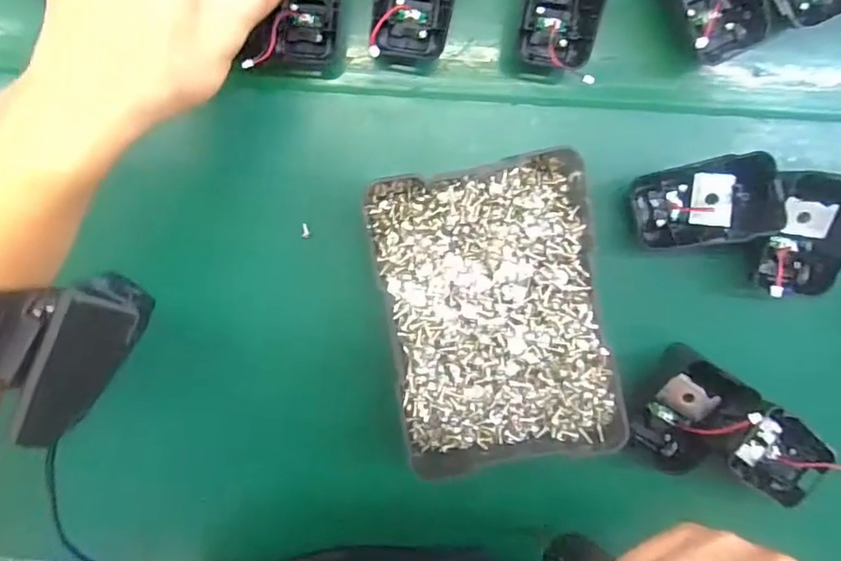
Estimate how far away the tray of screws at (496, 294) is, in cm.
30.7
